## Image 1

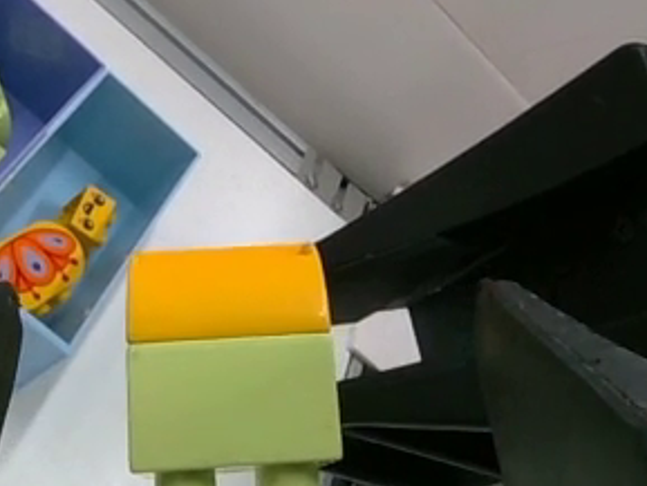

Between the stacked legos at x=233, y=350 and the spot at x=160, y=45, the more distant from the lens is the spot at x=160, y=45.
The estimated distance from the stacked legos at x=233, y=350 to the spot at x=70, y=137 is forty-three centimetres.
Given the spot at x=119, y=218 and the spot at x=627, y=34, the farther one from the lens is the spot at x=627, y=34.
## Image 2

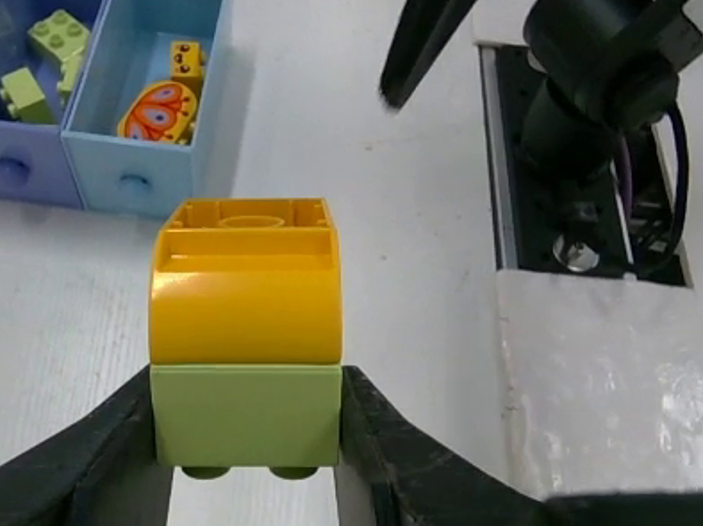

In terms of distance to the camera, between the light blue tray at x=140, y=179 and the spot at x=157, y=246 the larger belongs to the light blue tray at x=140, y=179.
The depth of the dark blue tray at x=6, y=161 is forty centimetres.
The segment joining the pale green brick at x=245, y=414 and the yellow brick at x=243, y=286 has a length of two centimetres.
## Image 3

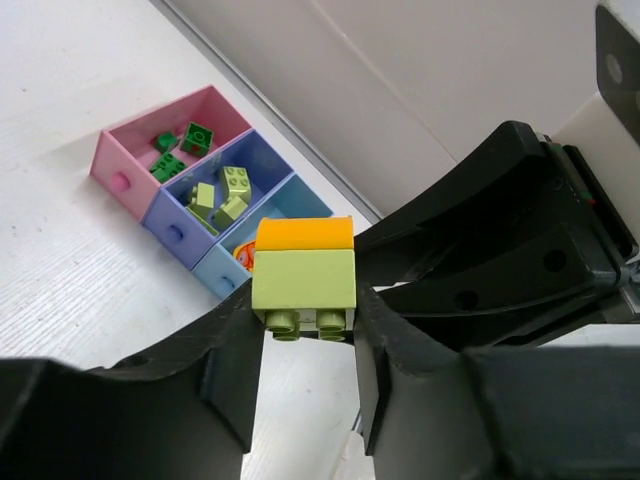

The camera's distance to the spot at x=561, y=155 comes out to fourteen centimetres.
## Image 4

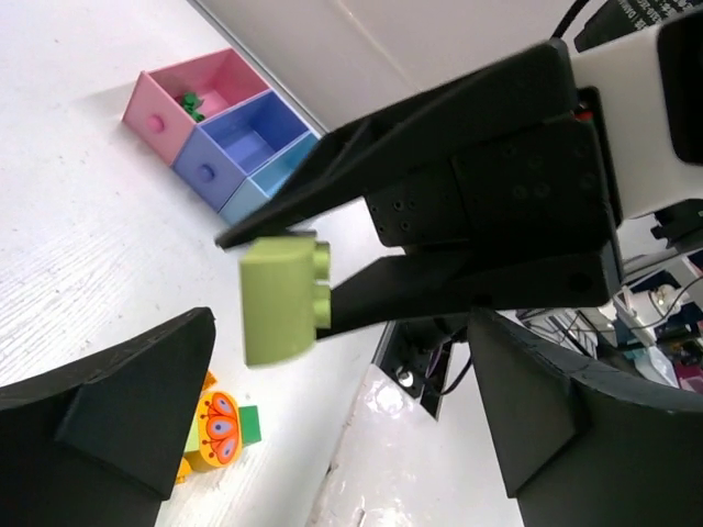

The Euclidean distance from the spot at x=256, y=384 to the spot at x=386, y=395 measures eighteen centimetres.
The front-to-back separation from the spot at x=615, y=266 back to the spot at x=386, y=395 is forty centimetres.
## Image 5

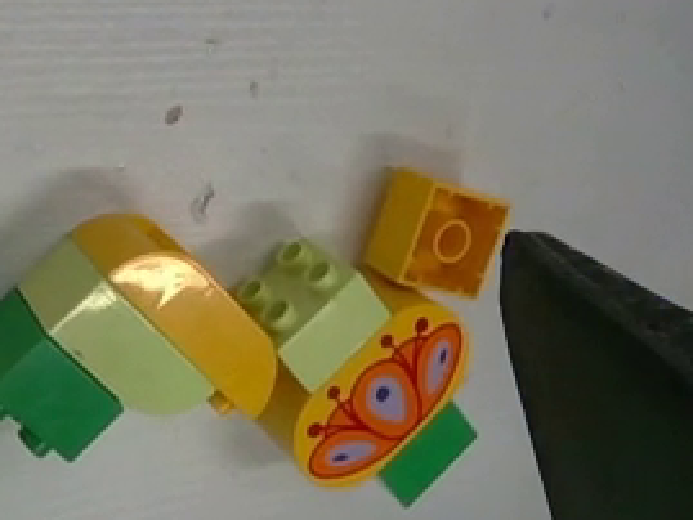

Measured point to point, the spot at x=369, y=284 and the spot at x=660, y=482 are twenty-one centimetres apart.
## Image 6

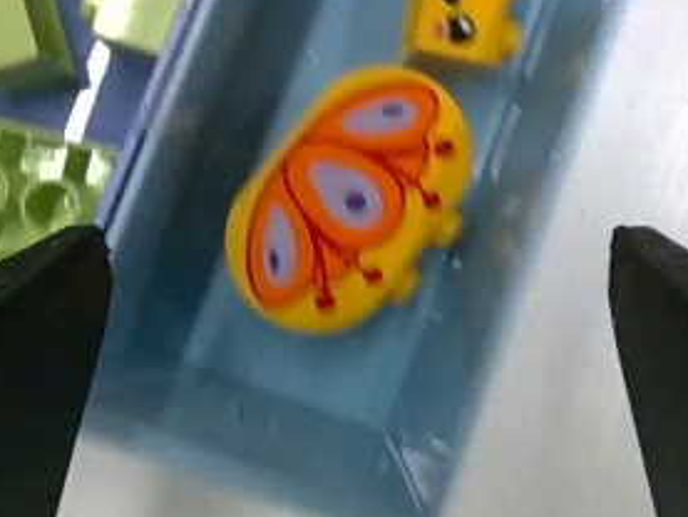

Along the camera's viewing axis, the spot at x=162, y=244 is twenty-three centimetres out.
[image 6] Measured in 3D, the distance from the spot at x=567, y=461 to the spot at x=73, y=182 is fourteen centimetres.
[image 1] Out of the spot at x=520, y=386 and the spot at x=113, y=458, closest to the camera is the spot at x=520, y=386.
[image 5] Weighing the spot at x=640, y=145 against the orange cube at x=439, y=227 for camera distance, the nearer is the orange cube at x=439, y=227.
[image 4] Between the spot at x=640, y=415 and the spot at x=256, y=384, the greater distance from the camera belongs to the spot at x=256, y=384.
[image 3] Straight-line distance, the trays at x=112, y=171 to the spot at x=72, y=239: eight centimetres.
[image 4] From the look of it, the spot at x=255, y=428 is thirty-nine centimetres from the camera.
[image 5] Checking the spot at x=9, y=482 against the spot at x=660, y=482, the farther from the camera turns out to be the spot at x=9, y=482.
